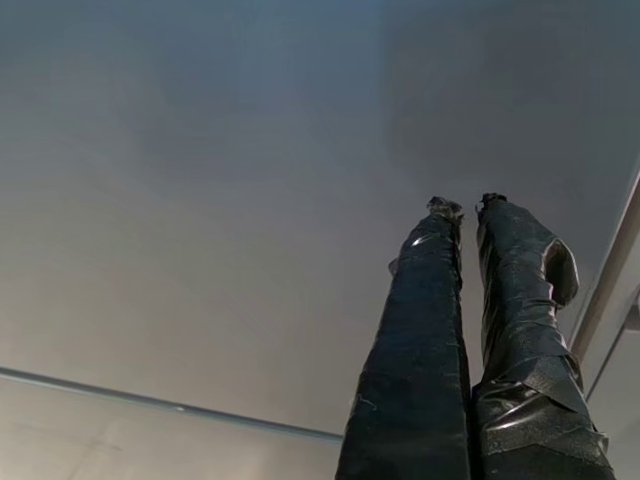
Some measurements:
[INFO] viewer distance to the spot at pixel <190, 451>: 18.6 inches.
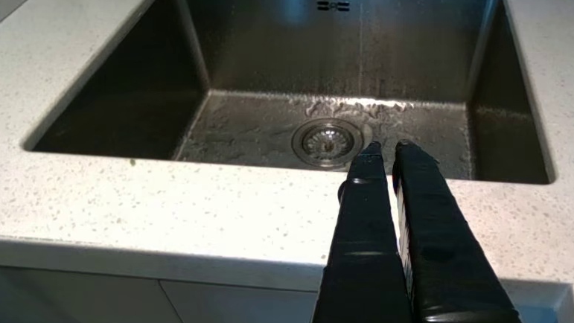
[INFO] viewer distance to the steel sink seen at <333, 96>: 32.9 inches.
